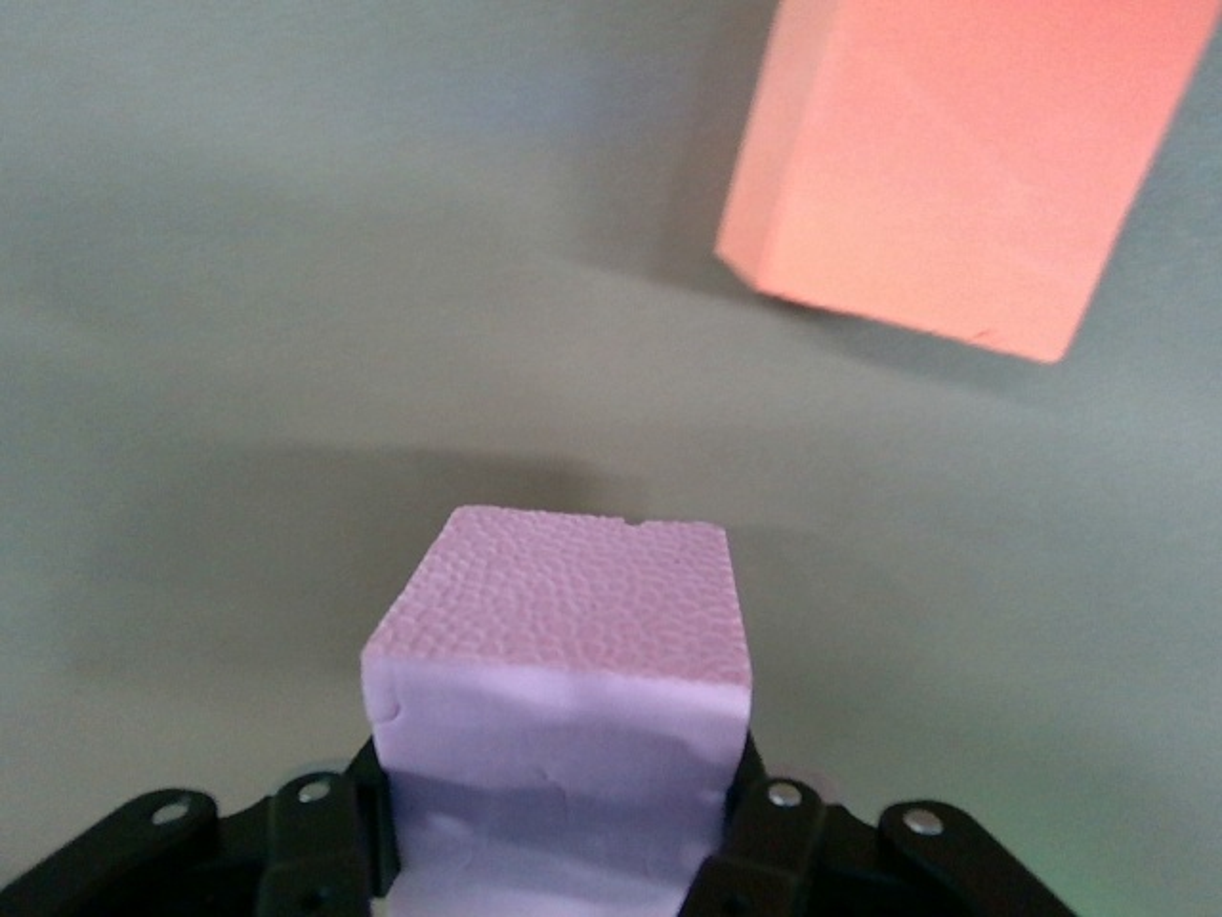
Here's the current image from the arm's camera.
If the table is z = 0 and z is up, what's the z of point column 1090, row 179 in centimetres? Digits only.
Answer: 5.7
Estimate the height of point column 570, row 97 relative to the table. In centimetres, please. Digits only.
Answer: 0.0
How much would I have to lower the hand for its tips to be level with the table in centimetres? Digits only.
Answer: 6.1
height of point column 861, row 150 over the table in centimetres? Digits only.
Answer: 5.7
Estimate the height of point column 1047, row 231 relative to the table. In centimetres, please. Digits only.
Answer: 5.7
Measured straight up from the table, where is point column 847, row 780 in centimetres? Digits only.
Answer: 0.0
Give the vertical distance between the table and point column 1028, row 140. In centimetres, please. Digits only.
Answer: 5.8
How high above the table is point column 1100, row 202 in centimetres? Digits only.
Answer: 5.7
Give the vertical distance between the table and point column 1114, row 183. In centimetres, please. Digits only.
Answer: 5.7
